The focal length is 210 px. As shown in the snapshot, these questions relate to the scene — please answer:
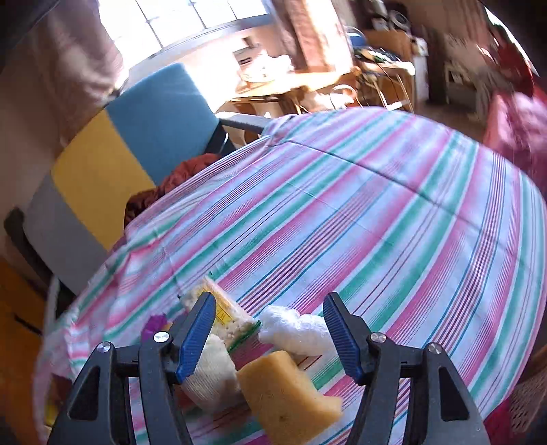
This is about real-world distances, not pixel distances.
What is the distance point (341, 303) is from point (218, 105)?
122.6 cm

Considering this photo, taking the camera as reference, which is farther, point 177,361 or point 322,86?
point 322,86

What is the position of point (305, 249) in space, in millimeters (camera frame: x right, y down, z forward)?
(43, 12, 244)

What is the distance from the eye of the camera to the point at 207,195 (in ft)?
1.275

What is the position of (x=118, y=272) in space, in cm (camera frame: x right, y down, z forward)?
(-28.3, 6.2, 31.8)

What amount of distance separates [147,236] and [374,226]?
373 mm

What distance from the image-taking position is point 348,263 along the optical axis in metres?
0.213

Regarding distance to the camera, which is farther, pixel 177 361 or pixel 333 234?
pixel 333 234

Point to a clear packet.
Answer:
(226, 315)

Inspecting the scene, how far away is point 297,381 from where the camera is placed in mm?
118

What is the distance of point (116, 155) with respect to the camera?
2.051ft

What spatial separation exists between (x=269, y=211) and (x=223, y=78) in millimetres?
1052

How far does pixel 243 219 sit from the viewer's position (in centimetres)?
31.3

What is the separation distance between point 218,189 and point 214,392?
341 millimetres

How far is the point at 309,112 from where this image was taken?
0.815 meters

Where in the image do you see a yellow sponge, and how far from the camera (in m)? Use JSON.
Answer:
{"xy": [287, 394], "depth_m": 0.112}

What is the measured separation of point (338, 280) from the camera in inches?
8.07

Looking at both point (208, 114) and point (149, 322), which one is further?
point (208, 114)

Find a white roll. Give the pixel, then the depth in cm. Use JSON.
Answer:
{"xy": [212, 373], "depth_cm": 14.0}

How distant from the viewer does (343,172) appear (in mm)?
302
